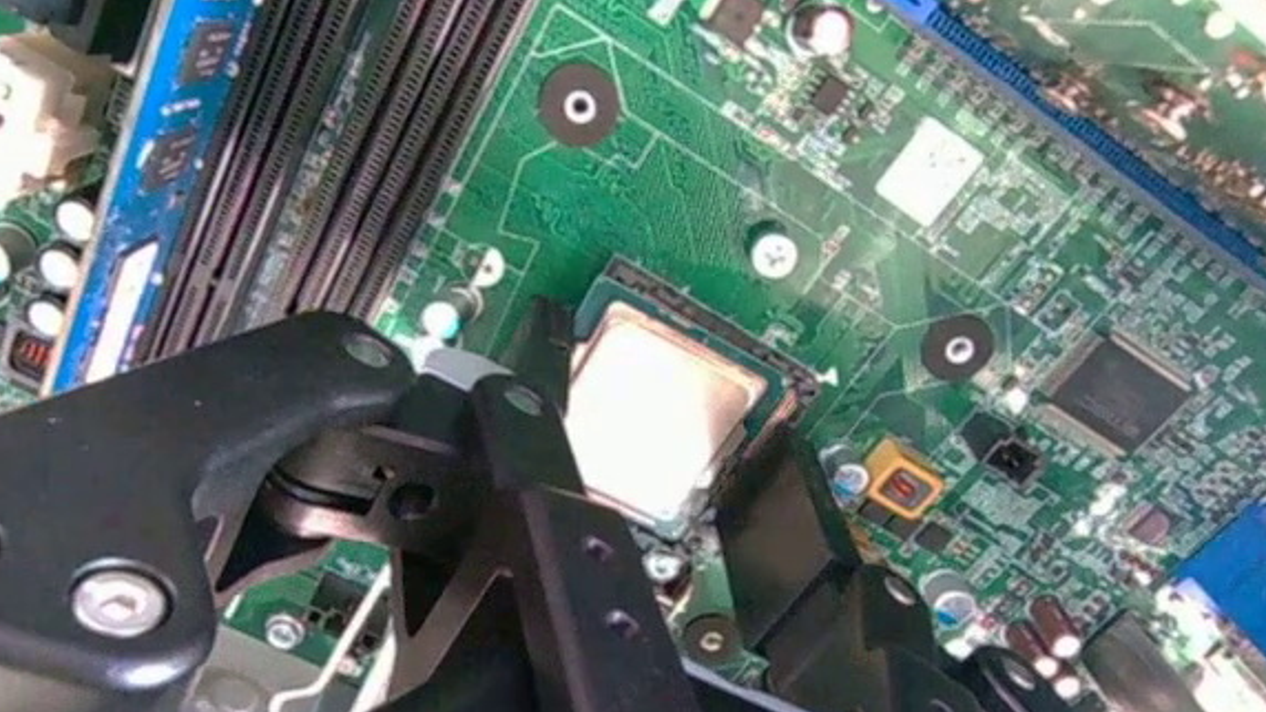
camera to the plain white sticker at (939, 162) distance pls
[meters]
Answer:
0.135 m
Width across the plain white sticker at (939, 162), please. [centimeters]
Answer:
1.1 cm
